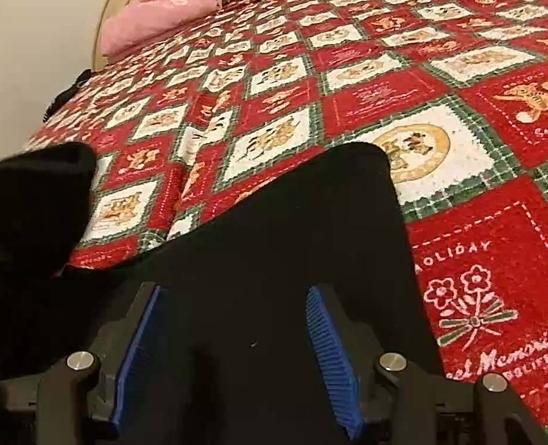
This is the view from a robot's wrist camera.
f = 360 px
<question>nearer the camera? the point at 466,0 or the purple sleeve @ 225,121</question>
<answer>The camera can't see the purple sleeve from here.</answer>
<question>Camera-wise, the bed @ 524,156 or the point at 460,50, which is closer?</question>
<answer>That's the bed @ 524,156.</answer>
